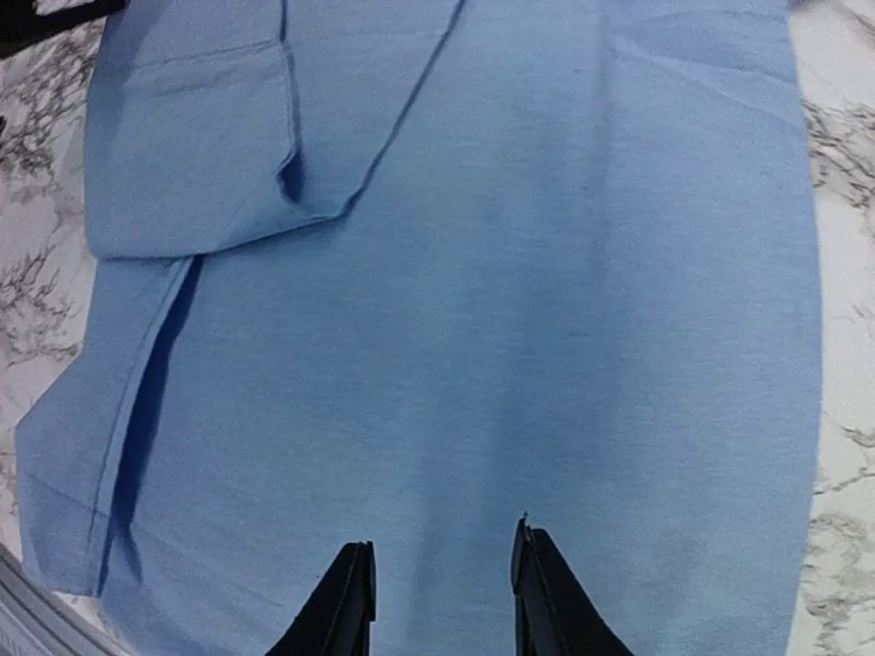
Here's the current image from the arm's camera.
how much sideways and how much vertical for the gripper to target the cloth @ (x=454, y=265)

1 centimetre to the right, then 3 centimetres up

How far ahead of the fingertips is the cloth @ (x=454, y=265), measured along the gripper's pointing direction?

11 centimetres

